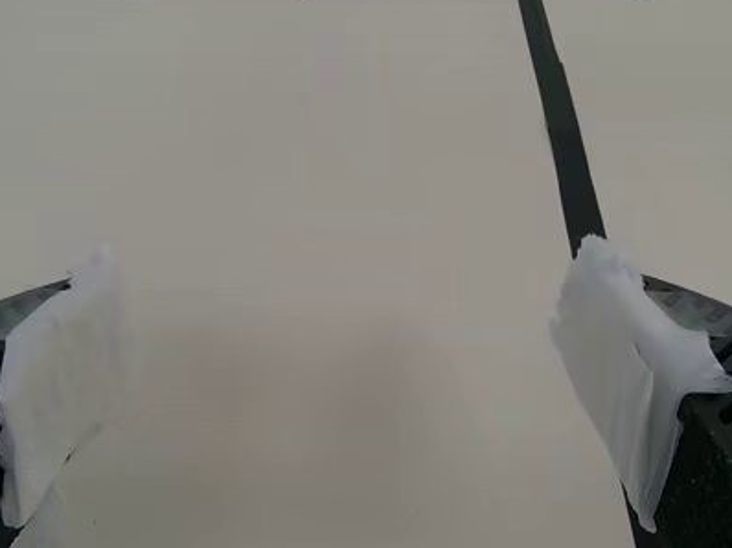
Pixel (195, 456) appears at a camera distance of 298mm.
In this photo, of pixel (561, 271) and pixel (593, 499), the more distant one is pixel (561, 271).
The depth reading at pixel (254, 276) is 360mm.
